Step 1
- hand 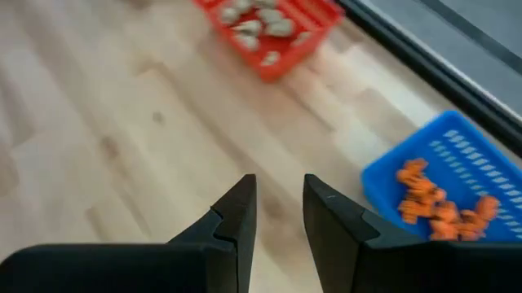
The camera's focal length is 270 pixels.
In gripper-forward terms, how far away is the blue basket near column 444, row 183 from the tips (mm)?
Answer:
About 149 millimetres, forward only.
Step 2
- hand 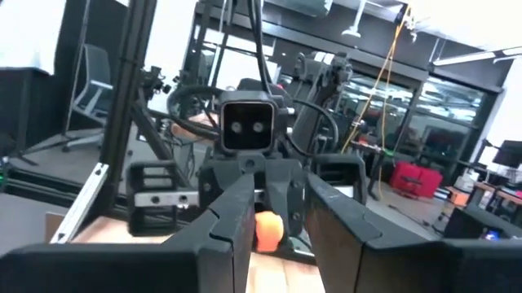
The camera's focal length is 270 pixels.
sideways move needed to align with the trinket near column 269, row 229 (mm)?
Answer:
Close to 6 millimetres left.
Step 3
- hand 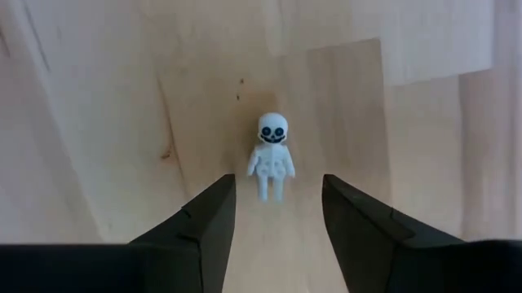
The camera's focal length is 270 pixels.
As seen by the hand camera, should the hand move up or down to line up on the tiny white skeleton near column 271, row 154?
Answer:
Go up to aim at the tiny white skeleton near column 271, row 154.
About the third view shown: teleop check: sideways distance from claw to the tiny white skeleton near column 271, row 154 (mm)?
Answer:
Roughly 6 millimetres left for the tiny white skeleton near column 271, row 154.
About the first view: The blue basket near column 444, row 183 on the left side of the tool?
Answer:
no
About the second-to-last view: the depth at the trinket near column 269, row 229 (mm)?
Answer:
Maybe 125 millimetres.
